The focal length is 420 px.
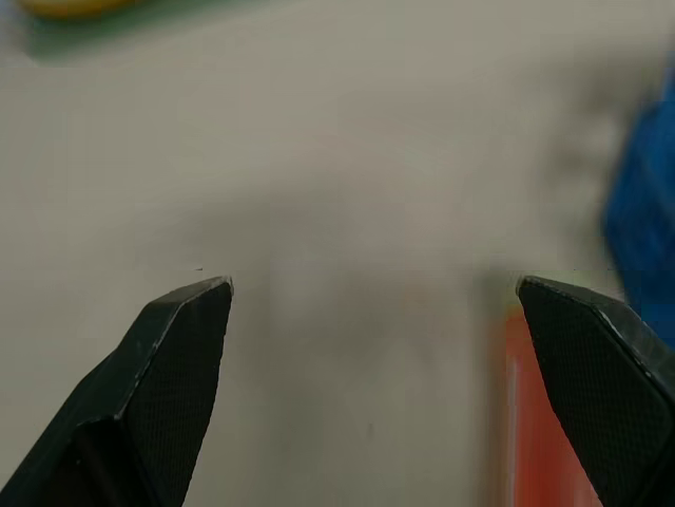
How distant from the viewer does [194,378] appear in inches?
3.02

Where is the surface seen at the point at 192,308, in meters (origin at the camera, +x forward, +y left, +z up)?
(0.078, 0.028, -0.010)

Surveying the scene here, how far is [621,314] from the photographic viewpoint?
0.231ft

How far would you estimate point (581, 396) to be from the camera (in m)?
0.07

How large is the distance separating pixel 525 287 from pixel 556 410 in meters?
0.03

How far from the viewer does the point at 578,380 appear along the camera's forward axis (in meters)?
0.08

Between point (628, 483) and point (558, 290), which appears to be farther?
point (558, 290)

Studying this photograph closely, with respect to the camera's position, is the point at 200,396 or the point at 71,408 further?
the point at 200,396

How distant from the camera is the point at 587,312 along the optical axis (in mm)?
73

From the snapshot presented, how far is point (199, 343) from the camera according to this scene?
8.0cm

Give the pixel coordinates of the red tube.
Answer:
(522, 424)

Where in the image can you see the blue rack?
[643, 201]

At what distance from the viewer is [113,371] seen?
0.06m

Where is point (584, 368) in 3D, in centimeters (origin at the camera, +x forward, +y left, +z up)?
(7.4, -4.4, -2.0)

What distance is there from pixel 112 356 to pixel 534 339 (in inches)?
3.35

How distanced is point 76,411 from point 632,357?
0.08 meters

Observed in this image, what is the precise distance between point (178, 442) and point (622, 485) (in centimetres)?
7.1

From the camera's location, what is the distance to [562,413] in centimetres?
8.1
